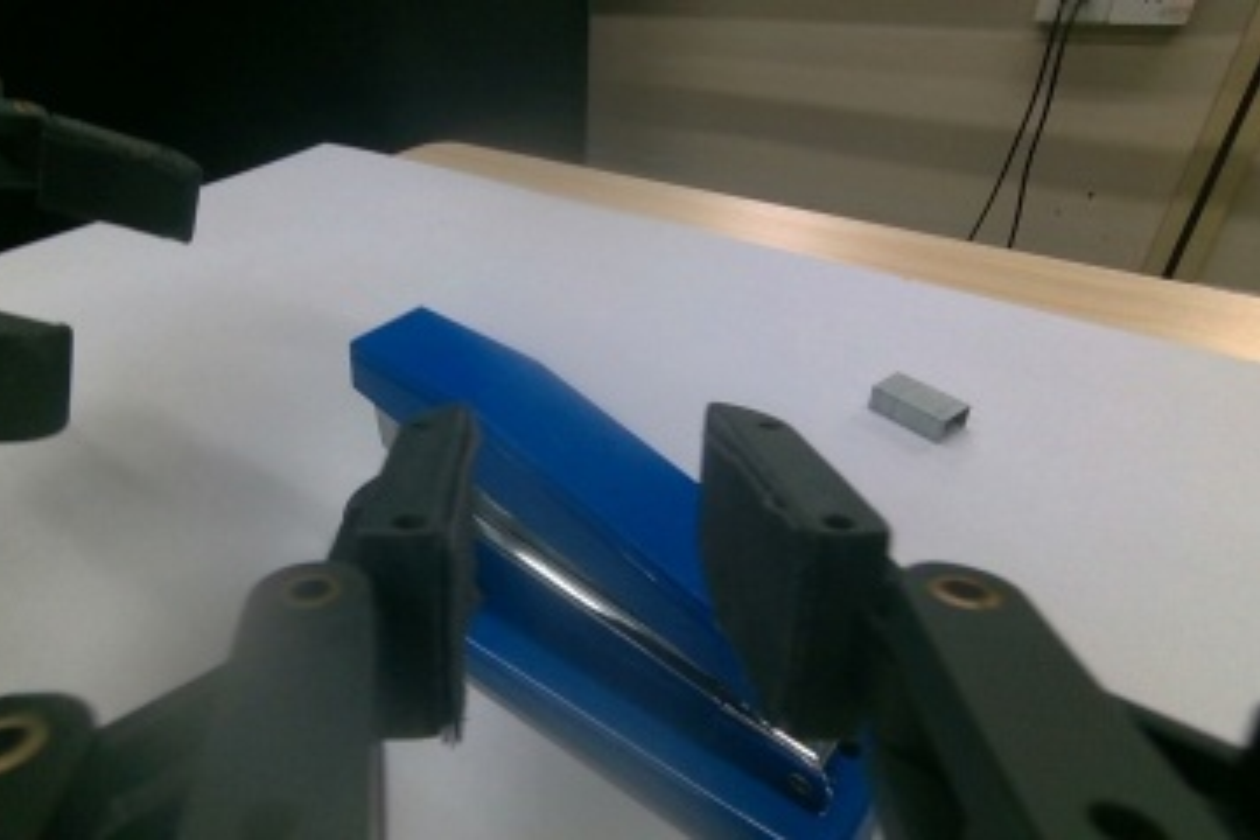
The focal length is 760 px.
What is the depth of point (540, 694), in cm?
15.1
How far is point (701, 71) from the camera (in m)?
1.41
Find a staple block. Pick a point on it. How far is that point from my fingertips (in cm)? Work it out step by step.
Where the fingertips would meet: pixel (580, 463), depth ≈ 11.2 cm
Staple block: pixel (911, 404), depth ≈ 21.9 cm
Forward = object depth - fingertip depth = 21.9 - 11.2 = 10.7 cm
Right of the fingertips ≈ 10.4 cm
Down from the fingertips ≈ -1.1 cm
Total distance = sqrt(forward^2 + right^2 + down^2) = sqrt(10.7^2 + 10.4^2 + (-1.1)^2) = 15.0 cm
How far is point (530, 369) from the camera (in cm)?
16.1
